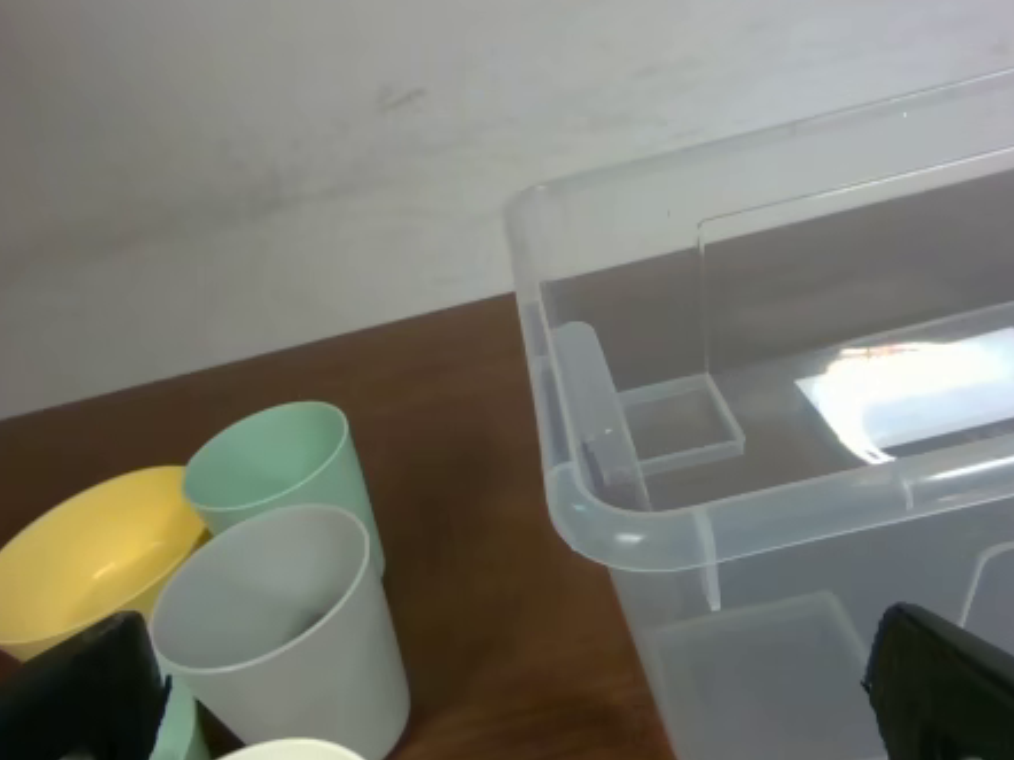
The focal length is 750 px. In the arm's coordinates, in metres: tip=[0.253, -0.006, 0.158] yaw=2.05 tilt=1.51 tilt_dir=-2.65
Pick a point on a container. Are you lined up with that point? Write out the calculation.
Container: pixel (751, 164)
Going straight down, the gripper lands: below the image
Error right in the image ≈ 0.109 m
Error up in the image ≈ 0.315 m
Image right, in the arm's axes = (cos(yaw), sin(yaw)) = (cos(2.05), sin(2.05)) = (-0.461, 0.887)
Image up, in the arm's axes = (-sin(yaw), cos(yaw)) = (-0.887, -0.461)
Move = error right * image right + error up * image up = 0.109 * (-0.461, 0.887) + 0.315 * (-0.887, -0.461) = (-0.330, -0.049) m
Target = tip + move = (0.253, -0.006) + (-0.330, -0.049) = (-0.077, -0.055) m
Distance to move = sqrt((-0.330)^2 + (-0.049)^2) = 0.334 m
Lined up (within 0.02 m)? 0.334 >= 0.02, so no
